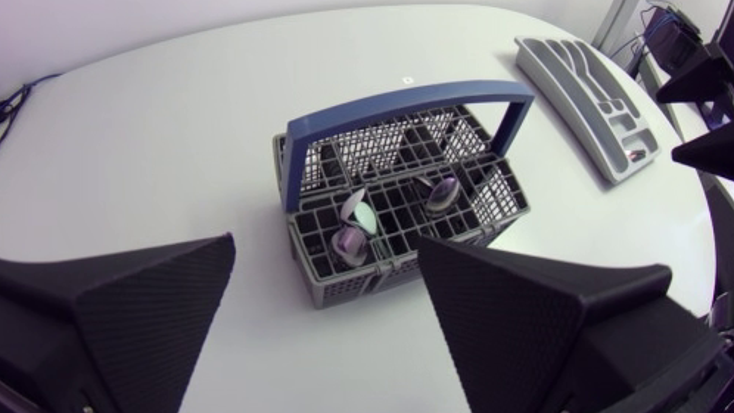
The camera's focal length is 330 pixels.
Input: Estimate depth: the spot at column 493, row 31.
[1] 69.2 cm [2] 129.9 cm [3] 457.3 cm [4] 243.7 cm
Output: 1
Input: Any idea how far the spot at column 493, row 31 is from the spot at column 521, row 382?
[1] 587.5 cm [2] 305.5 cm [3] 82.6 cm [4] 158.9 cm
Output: 3
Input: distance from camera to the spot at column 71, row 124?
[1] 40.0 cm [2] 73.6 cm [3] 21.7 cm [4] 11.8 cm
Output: 1
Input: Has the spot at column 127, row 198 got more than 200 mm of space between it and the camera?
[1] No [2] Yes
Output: 2
